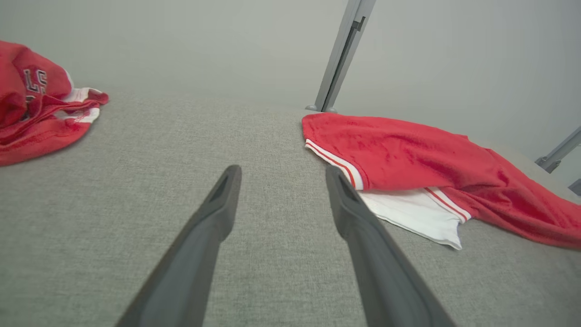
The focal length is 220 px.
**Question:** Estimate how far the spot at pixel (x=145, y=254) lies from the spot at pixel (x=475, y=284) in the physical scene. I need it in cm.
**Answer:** 27.9 centimetres.

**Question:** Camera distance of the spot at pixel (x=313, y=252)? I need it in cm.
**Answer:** 18.1 centimetres.

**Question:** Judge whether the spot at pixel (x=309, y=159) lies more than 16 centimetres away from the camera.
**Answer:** Yes.

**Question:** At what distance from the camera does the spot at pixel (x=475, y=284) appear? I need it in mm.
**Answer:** 191 millimetres.

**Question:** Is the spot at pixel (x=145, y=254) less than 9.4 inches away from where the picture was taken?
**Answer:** Yes.

